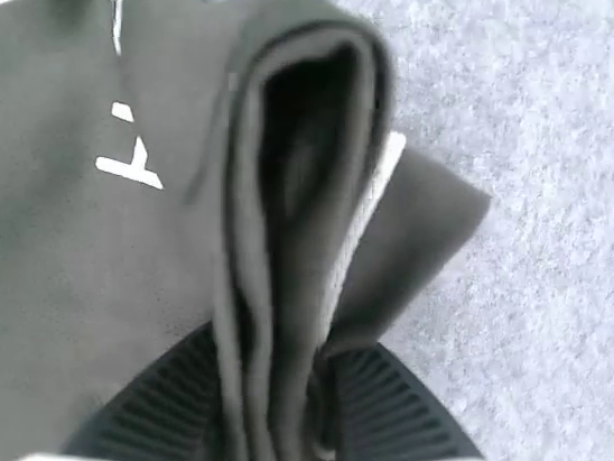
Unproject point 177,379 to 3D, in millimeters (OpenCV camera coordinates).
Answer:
(-25, 29, 98)

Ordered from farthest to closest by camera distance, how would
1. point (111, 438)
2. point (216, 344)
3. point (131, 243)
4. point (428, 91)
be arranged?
point (428, 91), point (131, 243), point (216, 344), point (111, 438)

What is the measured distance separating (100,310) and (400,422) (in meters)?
0.09

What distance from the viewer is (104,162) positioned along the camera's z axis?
12.8 centimetres

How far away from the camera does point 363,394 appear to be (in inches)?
3.76

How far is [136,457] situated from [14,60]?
9.2cm

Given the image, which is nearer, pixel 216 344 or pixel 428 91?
pixel 216 344

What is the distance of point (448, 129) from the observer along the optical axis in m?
0.18

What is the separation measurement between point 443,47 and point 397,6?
0.074 feet

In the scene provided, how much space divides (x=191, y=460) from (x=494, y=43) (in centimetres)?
16.8

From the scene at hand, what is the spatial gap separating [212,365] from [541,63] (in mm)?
167

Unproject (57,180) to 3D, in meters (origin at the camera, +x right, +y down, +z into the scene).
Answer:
(-0.062, -0.013, 0.126)

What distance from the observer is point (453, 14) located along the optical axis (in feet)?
0.57

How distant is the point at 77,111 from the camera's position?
12.2 centimetres

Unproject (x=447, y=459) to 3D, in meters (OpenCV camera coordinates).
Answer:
(0.022, 0.036, 0.080)

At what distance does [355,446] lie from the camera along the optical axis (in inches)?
3.30

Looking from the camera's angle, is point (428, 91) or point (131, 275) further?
point (428, 91)

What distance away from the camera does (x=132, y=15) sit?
11.8 centimetres

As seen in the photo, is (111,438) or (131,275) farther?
(131,275)

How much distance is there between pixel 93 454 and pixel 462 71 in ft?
0.53

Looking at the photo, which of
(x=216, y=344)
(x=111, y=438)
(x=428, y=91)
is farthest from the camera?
(x=428, y=91)

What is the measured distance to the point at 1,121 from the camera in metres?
0.12

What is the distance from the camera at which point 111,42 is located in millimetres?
120
